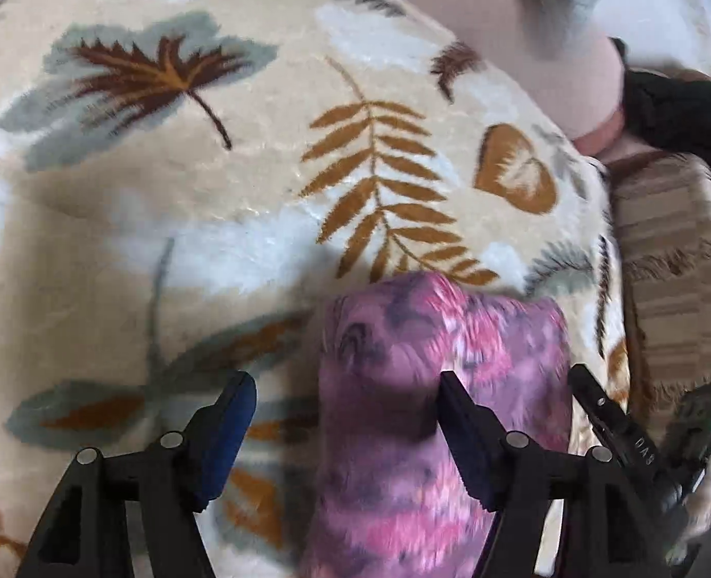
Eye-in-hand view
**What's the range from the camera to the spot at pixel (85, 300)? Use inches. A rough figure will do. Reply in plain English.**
The estimated depth of the spot at pixel (85, 300) from the camera is 4 inches.

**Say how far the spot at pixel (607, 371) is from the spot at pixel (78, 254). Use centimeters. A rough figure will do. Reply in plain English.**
From the spot at pixel (607, 371) to the spot at pixel (78, 254) it is 56 centimeters.

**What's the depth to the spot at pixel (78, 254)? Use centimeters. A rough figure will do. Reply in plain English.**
The depth of the spot at pixel (78, 254) is 9 centimeters.

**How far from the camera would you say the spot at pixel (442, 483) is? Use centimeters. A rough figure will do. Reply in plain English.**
The distance between the lens and the spot at pixel (442, 483) is 11 centimeters.

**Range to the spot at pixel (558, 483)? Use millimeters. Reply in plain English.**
The distance from the camera to the spot at pixel (558, 483) is 61 millimeters.

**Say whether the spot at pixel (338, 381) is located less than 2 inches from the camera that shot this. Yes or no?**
No

